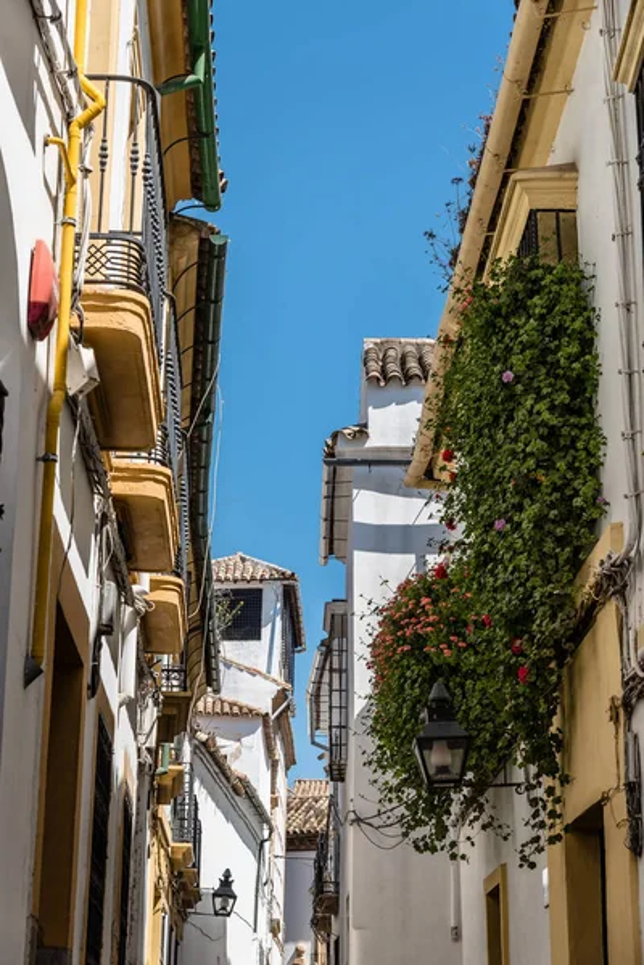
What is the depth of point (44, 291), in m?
6.266
